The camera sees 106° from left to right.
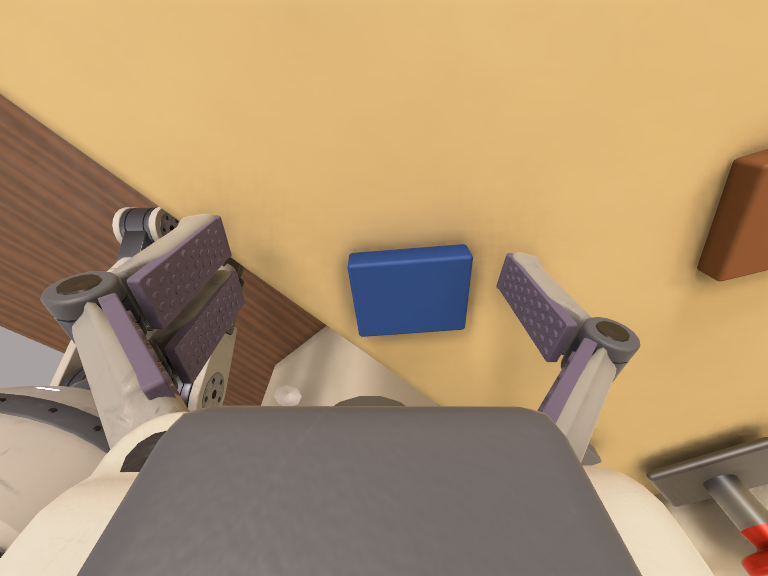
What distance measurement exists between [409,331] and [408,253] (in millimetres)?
46

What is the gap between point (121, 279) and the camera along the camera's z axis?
8.1cm

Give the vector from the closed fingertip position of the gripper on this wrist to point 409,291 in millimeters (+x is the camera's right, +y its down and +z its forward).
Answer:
(19, 12, 14)

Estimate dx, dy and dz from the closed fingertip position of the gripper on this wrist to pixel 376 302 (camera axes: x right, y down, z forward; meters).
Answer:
(0.002, 0.017, 0.018)

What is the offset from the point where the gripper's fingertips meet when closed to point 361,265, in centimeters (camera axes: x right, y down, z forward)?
(-0.5, -0.1, 0.5)

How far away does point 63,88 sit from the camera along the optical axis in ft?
0.351

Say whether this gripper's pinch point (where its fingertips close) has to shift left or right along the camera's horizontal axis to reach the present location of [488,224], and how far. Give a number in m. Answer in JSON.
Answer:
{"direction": "right", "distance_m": 0.057}

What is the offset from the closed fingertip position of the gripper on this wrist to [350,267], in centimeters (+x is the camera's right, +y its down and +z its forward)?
(-1.0, 0.0, 0.5)

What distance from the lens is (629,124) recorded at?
11.8cm

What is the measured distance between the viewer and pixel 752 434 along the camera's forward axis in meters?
0.266

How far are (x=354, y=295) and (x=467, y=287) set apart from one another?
5.7 cm

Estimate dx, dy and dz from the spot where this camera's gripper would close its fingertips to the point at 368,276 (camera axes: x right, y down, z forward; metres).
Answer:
(-0.001, 0.004, 0.008)

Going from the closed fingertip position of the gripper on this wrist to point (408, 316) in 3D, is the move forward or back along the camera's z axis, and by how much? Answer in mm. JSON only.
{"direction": "forward", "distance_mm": 24}

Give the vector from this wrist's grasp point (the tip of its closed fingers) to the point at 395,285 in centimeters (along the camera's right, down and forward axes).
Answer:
(1.2, 0.9, 1.2)

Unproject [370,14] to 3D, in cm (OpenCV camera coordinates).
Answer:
(-0.5, -9.1, 9.7)

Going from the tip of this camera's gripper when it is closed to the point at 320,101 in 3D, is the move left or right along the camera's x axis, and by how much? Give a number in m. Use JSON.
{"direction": "left", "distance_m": 0.018}

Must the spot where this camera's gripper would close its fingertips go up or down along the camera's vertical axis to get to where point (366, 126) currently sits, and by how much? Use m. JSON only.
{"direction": "up", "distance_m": 0.055}

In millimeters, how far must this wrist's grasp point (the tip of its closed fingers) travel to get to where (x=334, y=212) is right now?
31

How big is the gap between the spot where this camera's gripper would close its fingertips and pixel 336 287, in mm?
36

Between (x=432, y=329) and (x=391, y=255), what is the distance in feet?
0.163
